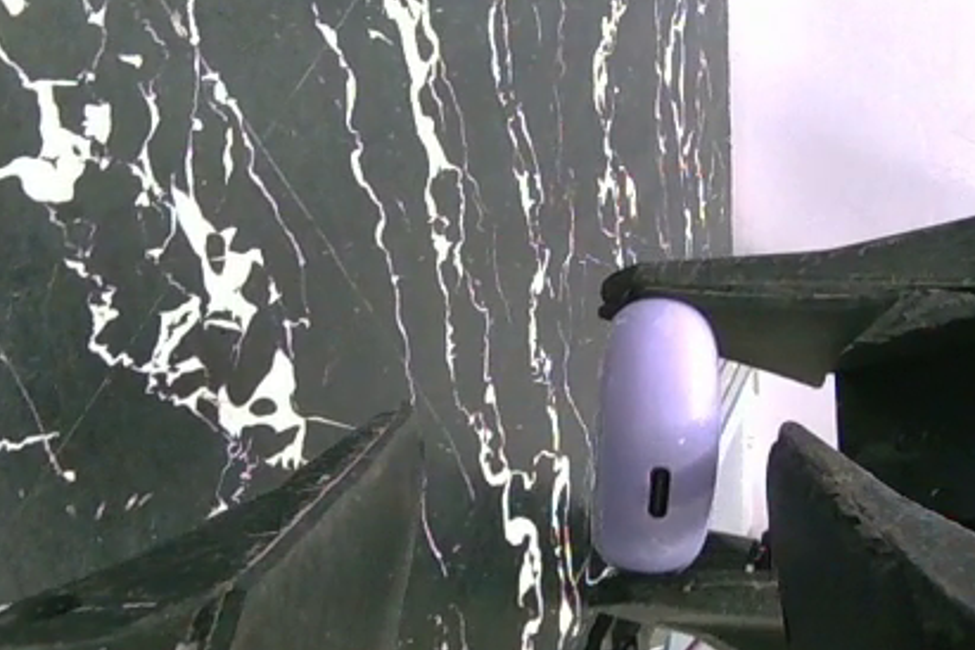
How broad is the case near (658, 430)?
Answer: 2.0 cm
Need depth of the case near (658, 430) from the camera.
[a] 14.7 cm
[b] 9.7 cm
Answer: a
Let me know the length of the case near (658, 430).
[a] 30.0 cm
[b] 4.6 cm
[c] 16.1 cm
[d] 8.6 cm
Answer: b
